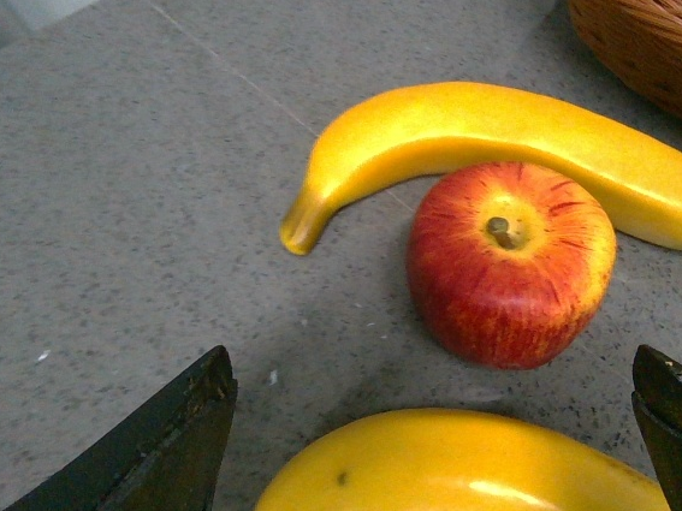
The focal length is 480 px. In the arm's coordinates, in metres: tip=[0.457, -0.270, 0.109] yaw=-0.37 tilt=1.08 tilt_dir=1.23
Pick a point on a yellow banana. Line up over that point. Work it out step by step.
Yellow banana: at (433, 470)
Where the gripper would land: (415, 415)
Offset right in the picture ≈ 0.004 m
Offset up in the picture ≈ -0.017 m
Picture right, in the arm's axes = (cos(yaw), sin(yaw)) = (cos(-0.37), sin(-0.37)) = (0.932, -0.362)
Picture up, in the arm's axes = (-sin(yaw), cos(yaw)) = (0.362, 0.932)
Move = offset right × picture right + offset up × picture up = 0.004 × (0.932, -0.362) + (-0.017) × (0.362, 0.932) = (-0.002, -0.017) m
New position = tip + move = (0.457, -0.270) + (-0.002, -0.017) = (0.455, -0.287) m
Length of the move = √((-0.002)² + (-0.017)²) = 0.017 m
Lined up already (within 0.02 m)? 0.017 < 0.02, so yes
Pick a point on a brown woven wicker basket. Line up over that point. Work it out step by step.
Brown woven wicker basket: at (676, 23)
Where the gripper would land: (415, 415)
Offset right in the picture ≈ 0.107 m
Offset up in the picture ≈ 0.144 m
Picture right, in the arm's axes = (cos(yaw), sin(yaw)) = (cos(-0.37), sin(-0.37)) = (0.932, -0.362)
Picture up, in the arm's axes = (-sin(yaw), cos(yaw)) = (0.362, 0.932)
Move = offset right × picture right + offset up × picture up = 0.107 × (0.932, -0.362) + 0.144 × (0.362, 0.932) = (0.152, 0.095) m
New position = tip + move = (0.457, -0.270) + (0.152, 0.095) = (0.609, -0.175) m
Length of the move = √(0.152² + 0.095²) = 0.179 m
Lined up already (within 0.02 m)? 0.179 ≥ 0.02, so no
